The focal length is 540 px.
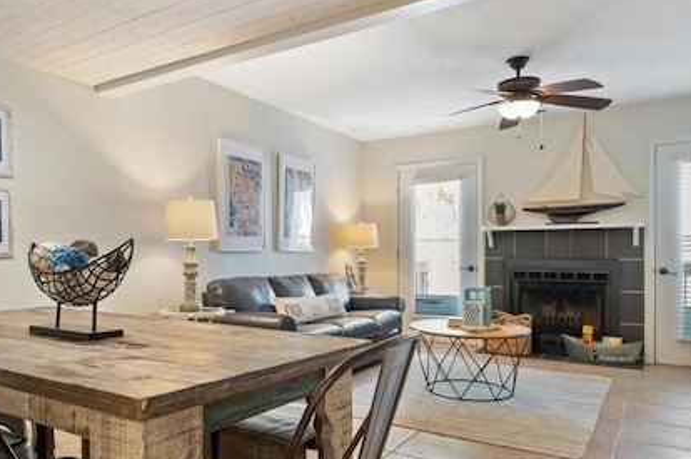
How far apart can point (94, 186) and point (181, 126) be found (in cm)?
101

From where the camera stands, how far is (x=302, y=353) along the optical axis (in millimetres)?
1419

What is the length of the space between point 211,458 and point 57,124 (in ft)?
8.09

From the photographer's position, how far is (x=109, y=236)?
3.71 meters

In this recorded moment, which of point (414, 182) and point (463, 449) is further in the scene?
point (414, 182)

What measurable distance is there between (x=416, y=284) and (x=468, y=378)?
2.19m

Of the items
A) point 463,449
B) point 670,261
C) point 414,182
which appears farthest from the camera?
point 414,182

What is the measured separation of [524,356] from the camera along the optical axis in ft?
19.5

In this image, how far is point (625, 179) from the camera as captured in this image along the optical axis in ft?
19.5

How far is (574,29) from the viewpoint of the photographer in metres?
3.73

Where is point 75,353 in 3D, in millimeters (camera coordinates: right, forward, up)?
(-708, 1346, -325)

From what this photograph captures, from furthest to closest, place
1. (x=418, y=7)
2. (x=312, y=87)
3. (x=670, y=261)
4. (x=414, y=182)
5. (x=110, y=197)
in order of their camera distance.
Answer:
1. (x=414, y=182)
2. (x=670, y=261)
3. (x=312, y=87)
4. (x=110, y=197)
5. (x=418, y=7)

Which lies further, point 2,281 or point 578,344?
point 578,344

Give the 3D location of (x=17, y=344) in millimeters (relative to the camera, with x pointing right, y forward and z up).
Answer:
(-935, 1441, -329)

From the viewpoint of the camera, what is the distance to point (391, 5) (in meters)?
2.61

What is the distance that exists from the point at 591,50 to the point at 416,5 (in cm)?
213

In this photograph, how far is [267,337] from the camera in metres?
1.67

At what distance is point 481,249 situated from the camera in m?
6.51

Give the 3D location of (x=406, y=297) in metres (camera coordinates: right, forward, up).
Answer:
(0.73, 6.92, -0.86)

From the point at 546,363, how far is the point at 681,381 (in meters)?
1.08

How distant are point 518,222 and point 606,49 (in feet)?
8.30

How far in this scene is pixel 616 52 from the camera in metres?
4.25

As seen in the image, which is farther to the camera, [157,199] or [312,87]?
[312,87]
